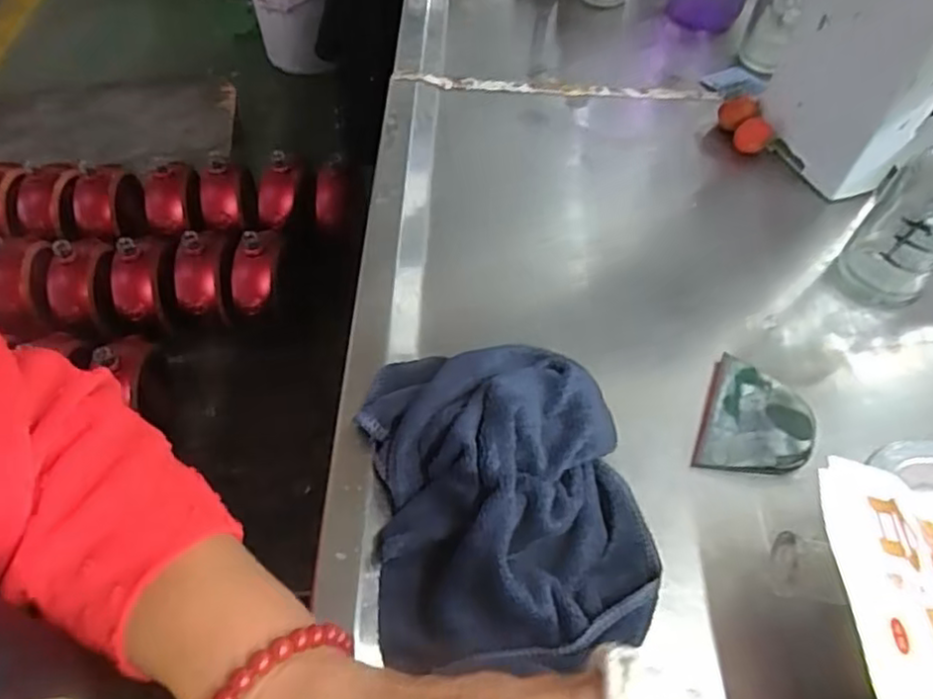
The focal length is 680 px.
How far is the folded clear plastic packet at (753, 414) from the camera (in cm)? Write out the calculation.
Edges: (699, 424), (816, 424)
Real size ≈ 6.9 cm
Size in the image = 816 − 699 = 117 px
Distance from the camera = focal length × real size / size in the image = 680 × 6.9 / 117 = 40.1 cm
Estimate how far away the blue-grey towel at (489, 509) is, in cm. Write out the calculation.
Edges: (512, 345), (512, 674)
Real size ≈ 17.2 cm
Size in the image = 674 − 345 = 329 px
Distance from the camera = focal length × real size / size in the image = 680 × 17.2 / 329 = 35.6 cm
